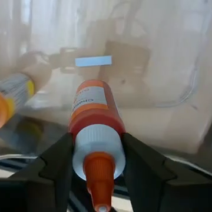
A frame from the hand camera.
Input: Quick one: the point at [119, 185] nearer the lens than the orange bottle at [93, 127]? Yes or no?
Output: no
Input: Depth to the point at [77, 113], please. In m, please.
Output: around 0.116 m
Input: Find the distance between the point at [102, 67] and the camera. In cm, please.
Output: around 20.9 cm
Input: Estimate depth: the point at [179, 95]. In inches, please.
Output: around 8.8 in
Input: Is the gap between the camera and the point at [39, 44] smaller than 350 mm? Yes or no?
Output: yes
